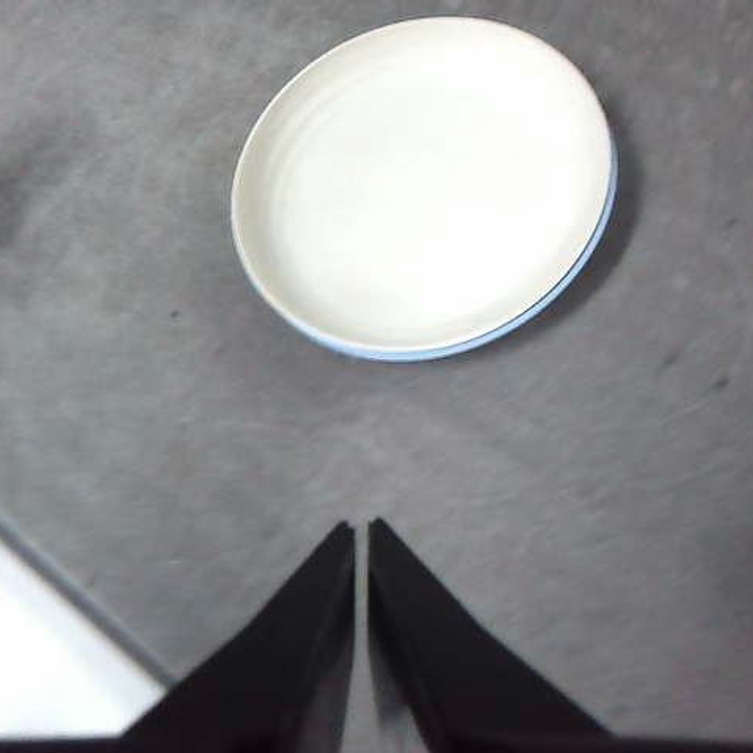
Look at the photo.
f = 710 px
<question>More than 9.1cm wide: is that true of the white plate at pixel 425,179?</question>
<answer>yes</answer>
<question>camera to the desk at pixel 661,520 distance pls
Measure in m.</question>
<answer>0.311</answer>
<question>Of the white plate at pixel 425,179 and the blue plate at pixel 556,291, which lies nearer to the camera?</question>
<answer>blue plate</answer>
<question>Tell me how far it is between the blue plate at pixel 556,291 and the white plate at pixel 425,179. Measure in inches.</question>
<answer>4.4</answer>
